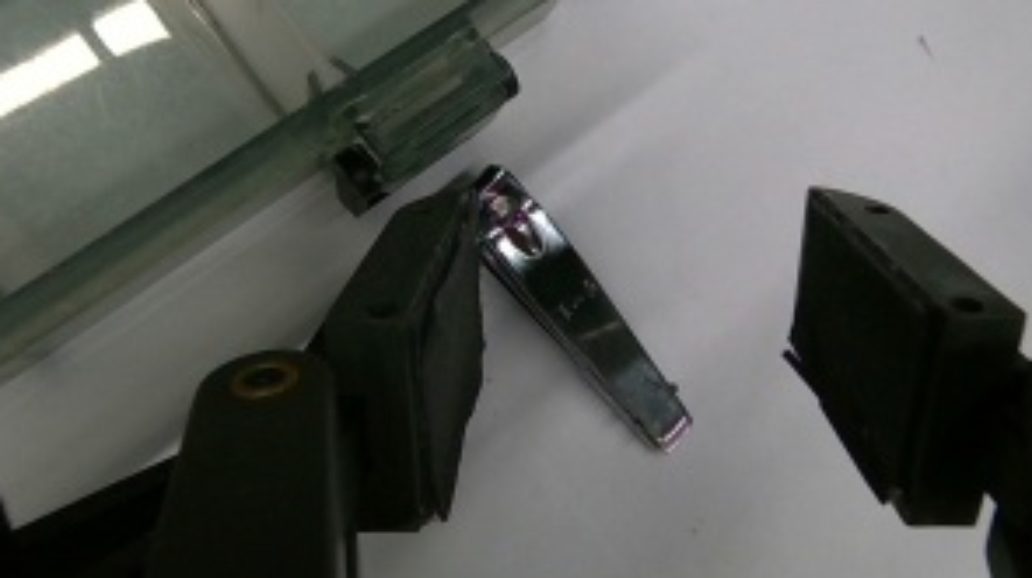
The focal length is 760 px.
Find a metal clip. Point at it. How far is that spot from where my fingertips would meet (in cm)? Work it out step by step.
Where the fingertips would meet: at (662, 266), depth ≈ 11.2 cm
Metal clip: at (529, 257), depth ≈ 12.0 cm
Ahead = object depth - fingertip depth = 12.0 - 11.2 = 0.8 cm
Right of the fingertips ≈ -2.0 cm
Down from the fingertips ≈ -0.1 cm
Distance = √(ahead² + right² + down²) = √(0.8² + (-2.0)² + (-0.1)²) = 2.2 cm
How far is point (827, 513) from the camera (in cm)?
14.7
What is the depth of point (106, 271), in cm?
7.8
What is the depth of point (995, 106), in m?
0.17
